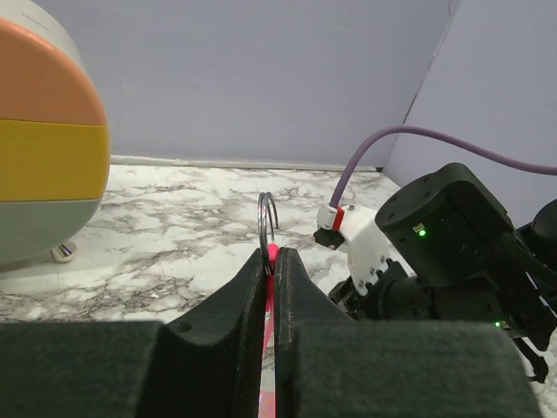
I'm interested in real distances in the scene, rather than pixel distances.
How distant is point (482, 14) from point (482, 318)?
78.3cm

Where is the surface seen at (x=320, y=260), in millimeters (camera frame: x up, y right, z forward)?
(-78, 65, 574)

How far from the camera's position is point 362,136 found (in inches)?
36.50

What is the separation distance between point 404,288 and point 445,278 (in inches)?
2.51

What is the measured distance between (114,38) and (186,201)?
0.27 metres

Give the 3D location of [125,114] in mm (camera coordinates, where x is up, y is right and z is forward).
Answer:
(160, -260, 645)

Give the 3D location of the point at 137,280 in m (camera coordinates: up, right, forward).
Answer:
(-0.083, -0.164, 0.440)

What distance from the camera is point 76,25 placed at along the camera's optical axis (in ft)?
1.78

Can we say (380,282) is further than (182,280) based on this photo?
No

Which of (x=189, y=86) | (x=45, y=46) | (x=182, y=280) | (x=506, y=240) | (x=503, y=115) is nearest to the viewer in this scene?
(x=506, y=240)

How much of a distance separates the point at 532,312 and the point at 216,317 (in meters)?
0.24

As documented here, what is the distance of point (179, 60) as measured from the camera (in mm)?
632

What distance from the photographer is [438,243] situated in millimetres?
237

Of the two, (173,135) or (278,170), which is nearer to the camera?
(173,135)

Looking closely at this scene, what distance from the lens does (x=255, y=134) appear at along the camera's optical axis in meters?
0.78

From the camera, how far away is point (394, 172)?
3.271 ft

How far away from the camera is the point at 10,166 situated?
0.33 meters

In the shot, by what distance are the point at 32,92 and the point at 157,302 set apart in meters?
0.24

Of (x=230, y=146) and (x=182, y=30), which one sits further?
(x=230, y=146)

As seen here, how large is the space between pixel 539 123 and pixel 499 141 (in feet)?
0.26

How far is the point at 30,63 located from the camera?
0.987 feet

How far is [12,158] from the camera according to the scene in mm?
332

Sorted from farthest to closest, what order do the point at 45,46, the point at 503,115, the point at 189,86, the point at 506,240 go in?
the point at 503,115
the point at 189,86
the point at 45,46
the point at 506,240
